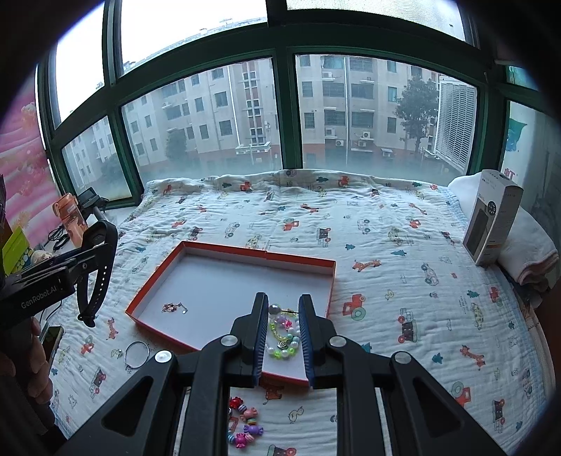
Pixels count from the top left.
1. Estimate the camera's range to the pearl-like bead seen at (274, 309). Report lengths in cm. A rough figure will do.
The pearl-like bead seen at (274, 309) sits about 30 cm away.
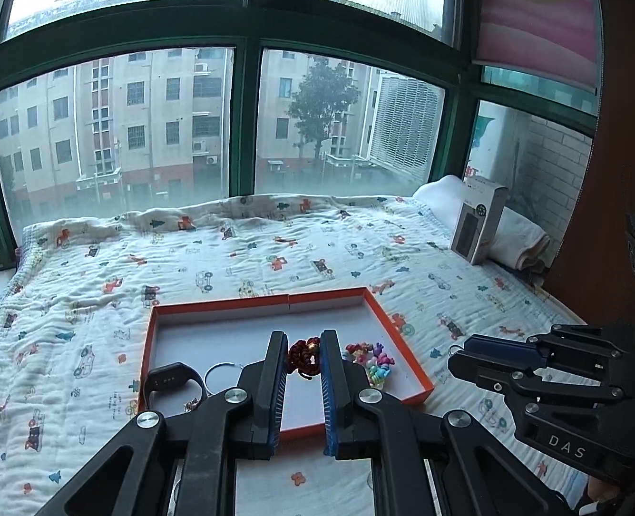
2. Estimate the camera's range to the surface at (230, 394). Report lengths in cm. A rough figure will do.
The surface at (230, 394) sits about 7 cm away.
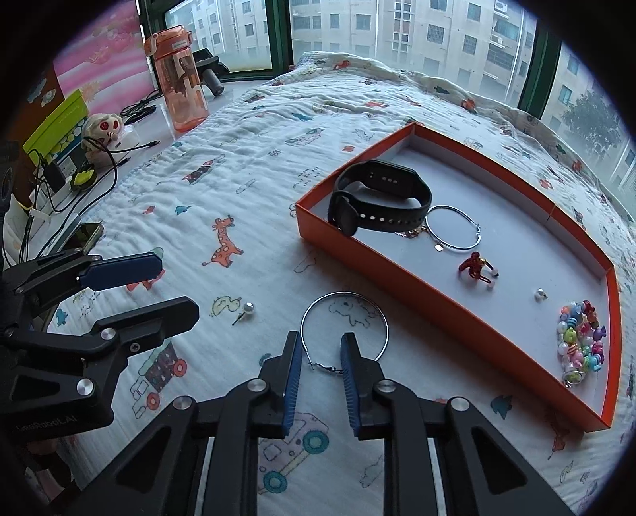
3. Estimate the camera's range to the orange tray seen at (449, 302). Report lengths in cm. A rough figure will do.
The orange tray seen at (449, 302) sits about 11 cm away.
